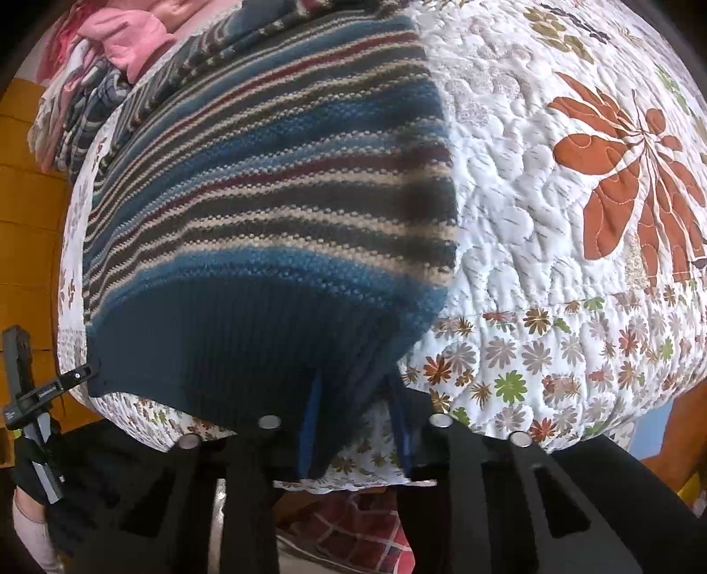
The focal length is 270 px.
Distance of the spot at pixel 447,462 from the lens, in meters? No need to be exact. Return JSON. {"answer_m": 0.06}
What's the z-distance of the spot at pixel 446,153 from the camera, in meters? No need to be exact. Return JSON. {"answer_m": 0.10}
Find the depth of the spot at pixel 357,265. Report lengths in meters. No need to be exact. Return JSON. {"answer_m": 0.13}
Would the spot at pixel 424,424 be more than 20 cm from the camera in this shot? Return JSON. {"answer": false}
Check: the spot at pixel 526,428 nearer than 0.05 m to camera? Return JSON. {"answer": false}
